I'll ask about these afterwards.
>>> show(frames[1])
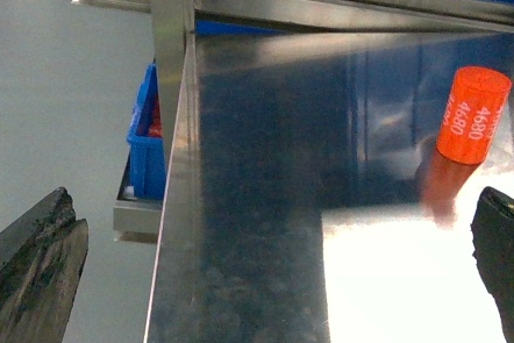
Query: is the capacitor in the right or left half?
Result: Right
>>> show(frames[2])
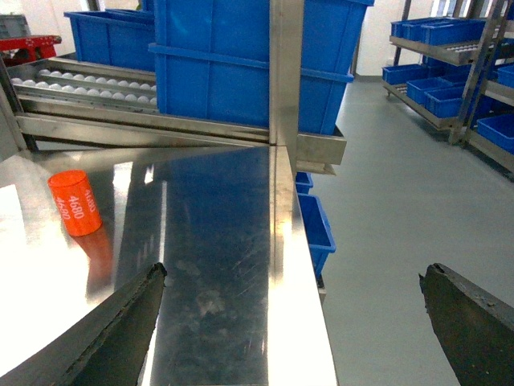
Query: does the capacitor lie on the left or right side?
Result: Left
